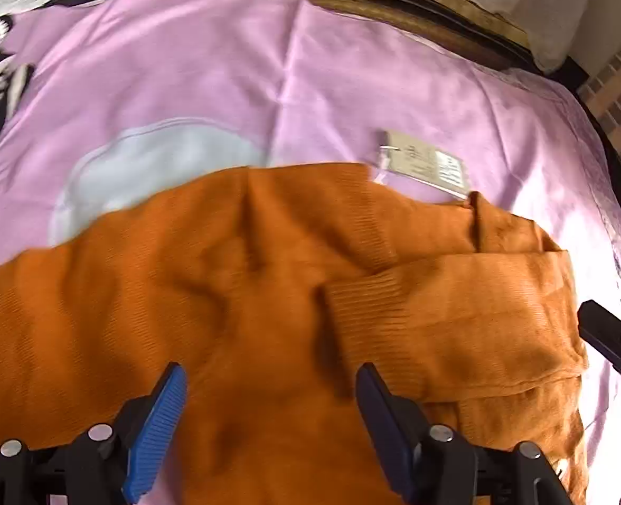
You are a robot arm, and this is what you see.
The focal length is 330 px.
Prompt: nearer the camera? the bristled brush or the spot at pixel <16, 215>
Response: I can't see the bristled brush here.

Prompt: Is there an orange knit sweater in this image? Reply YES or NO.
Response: YES

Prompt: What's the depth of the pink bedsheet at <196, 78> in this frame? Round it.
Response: 25 centimeters

